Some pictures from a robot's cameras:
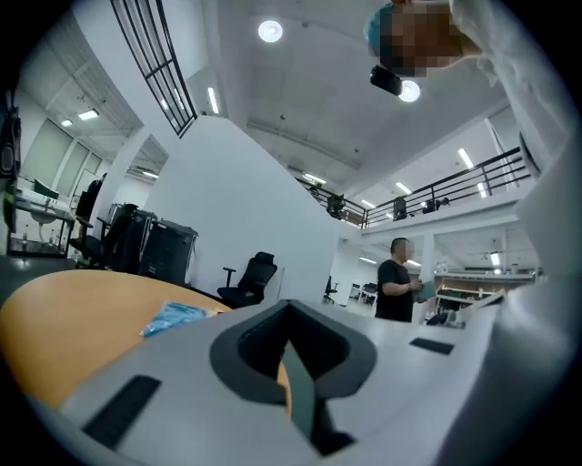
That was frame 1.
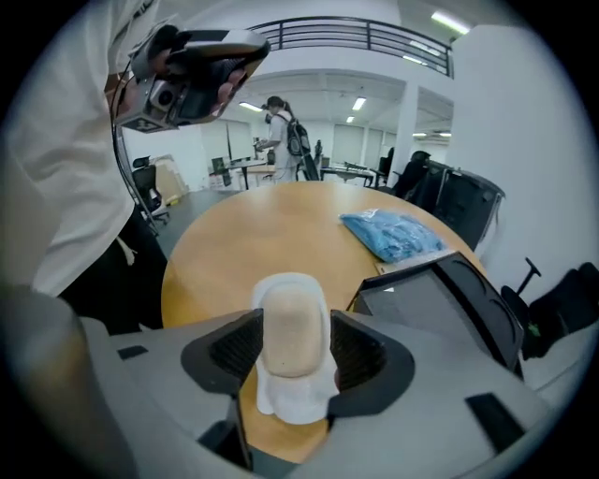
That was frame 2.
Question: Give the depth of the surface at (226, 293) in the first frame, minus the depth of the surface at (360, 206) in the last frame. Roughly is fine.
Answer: 1.0 metres.

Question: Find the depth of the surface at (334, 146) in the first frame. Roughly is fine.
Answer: 5.0 metres.

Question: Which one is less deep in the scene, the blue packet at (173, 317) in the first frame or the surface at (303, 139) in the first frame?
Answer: The blue packet at (173, 317) in the first frame.

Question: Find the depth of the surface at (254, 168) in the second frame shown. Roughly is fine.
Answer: 2.6 metres.

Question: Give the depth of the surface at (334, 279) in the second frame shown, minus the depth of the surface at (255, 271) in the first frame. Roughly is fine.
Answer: -1.8 metres.

